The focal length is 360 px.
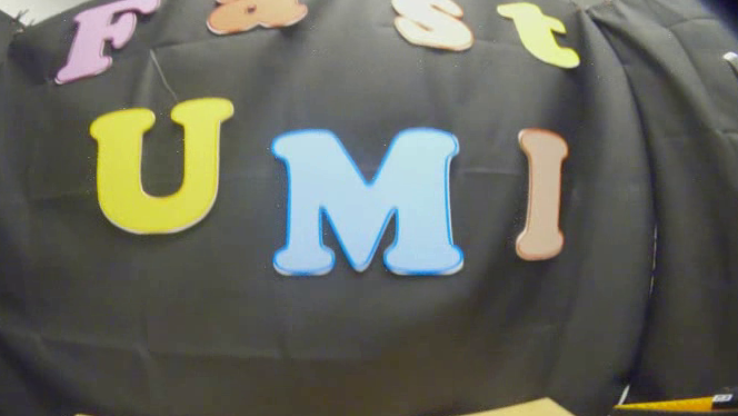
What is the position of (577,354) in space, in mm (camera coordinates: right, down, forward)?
(560, 370, 713)

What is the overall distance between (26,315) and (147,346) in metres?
0.37

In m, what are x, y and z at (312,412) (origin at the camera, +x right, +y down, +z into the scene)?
(-0.097, 0.461, 0.587)

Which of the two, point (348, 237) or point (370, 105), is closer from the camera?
point (348, 237)

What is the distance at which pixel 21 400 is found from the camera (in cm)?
43.1

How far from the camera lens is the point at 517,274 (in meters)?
0.71

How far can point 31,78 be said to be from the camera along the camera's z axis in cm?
61.5

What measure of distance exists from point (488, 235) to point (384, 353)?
0.35 m

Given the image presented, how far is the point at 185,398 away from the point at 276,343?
0.830 ft

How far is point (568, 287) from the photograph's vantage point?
0.73 meters

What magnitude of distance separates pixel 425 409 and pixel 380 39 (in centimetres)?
95.3

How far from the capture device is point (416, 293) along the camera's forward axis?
2.191 ft

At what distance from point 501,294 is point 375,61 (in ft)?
2.08

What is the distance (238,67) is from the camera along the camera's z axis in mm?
705

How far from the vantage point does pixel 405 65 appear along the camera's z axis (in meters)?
0.76

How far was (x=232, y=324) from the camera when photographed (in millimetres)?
601

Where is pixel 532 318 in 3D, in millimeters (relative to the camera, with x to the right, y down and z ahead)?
(386, 256, 703)

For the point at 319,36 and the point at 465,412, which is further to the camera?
the point at 319,36

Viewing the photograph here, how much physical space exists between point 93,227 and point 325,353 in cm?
58.4

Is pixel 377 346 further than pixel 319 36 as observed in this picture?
No

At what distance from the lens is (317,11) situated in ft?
2.52
